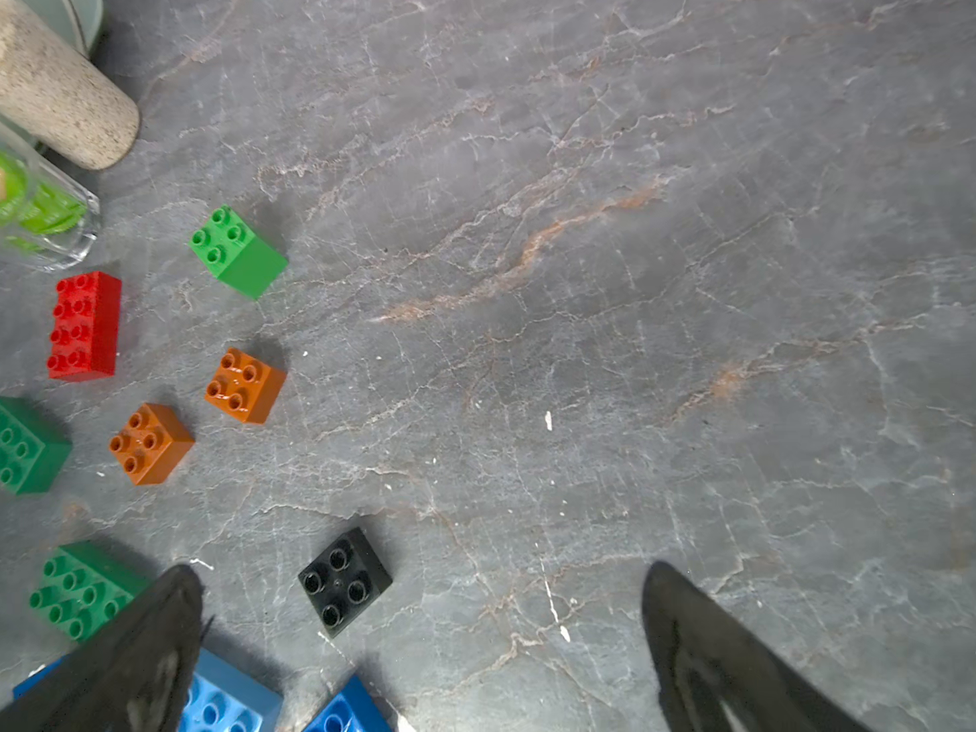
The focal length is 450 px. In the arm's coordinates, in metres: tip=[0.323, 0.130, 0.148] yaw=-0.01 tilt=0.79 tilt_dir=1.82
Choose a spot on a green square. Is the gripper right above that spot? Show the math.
Green square: at (13, 440)
Going straight down, the gripper lands at: (495, 520)
Error right in the picture ≈ -0.290 m
Error up in the picture ≈ 0.036 m
Picture right, in the arm's axes = (cos(yaw), sin(yaw)) = (cos(-0.01), sin(-0.01)) = (1.000, -0.010)
Picture up, in the arm's axes = (-sin(yaw), cos(yaw)) = (0.010, 1.000)
Move = error right × picture right + error up × picture up = -0.290 × (1.000, -0.010) + 0.036 × (0.010, 1.000) = (-0.290, 0.039) m
New position = tip + move = (0.323, 0.130) + (-0.290, 0.039) = (0.033, 0.169) m
Distance to move = √((-0.290)² + 0.039²) = 0.293 m
Lined up (within 0.02 m)? 0.293 ≥ 0.02, so no
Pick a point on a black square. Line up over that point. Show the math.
Black square: at (343, 579)
Going straight down, the gripper lands at: (495, 520)
Error right in the picture ≈ -0.071 m
Error up in the picture ≈ -0.025 m
Picture right, in the arm's axes = (cos(yaw), sin(yaw)) = (cos(-0.01), sin(-0.01)) = (1.000, -0.010)
Picture up, in the arm's axes = (-sin(yaw), cos(yaw)) = (0.010, 1.000)
Move = error right × picture right + error up × picture up = -0.071 × (1.000, -0.010) + (-0.025) × (0.010, 1.000) = (-0.071, -0.024) m
New position = tip + move = (0.323, 0.130) + (-0.071, -0.024) = (0.252, 0.106) m
Distance to move = √((-0.071)² + (-0.024)²) = 0.075 m
Lined up before the move (within 0.02 m)? 0.075 ≥ 0.02, so no
